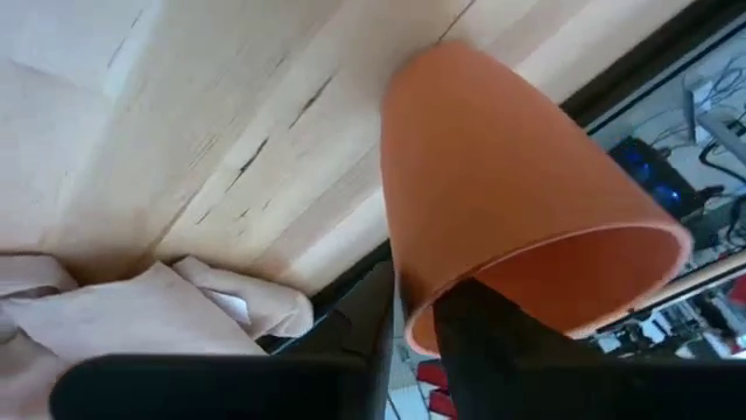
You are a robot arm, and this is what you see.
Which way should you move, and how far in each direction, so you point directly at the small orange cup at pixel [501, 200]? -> 1.9 centimetres right, 2.7 centimetres up.
